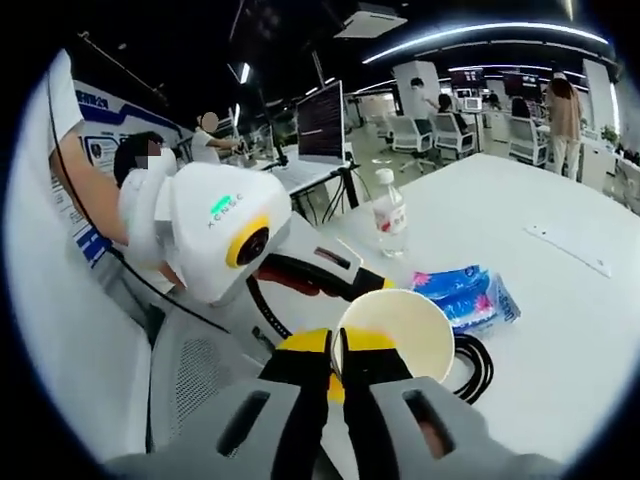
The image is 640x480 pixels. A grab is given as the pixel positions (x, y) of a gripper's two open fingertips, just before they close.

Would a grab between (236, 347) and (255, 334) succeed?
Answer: No

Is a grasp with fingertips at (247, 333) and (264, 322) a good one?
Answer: No

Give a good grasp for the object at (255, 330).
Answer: [[252, 342], [269, 331]]

